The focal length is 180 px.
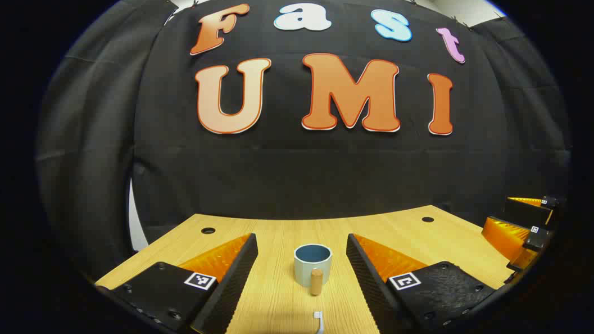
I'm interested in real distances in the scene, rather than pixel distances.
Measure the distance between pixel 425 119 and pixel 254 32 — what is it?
855 millimetres

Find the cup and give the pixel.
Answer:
[312,263]

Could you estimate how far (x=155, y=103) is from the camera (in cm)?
58.2

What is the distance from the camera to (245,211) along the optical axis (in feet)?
2.44

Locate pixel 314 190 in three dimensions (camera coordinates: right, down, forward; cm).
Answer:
(7.2, 10.8, 71.9)

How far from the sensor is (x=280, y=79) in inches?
23.80

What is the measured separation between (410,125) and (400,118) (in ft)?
0.20

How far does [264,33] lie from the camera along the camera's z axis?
53.7 cm

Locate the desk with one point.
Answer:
[280, 311]

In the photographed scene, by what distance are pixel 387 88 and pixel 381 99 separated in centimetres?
6.8

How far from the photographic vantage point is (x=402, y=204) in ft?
2.32

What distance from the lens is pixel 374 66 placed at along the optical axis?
1.879 feet

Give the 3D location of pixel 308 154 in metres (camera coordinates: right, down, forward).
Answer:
(0.043, -0.055, 0.691)

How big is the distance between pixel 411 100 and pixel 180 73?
3.357 ft

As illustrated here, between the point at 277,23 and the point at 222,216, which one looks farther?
the point at 222,216

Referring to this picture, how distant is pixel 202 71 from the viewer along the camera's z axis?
1.903 feet

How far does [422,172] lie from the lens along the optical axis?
673 millimetres
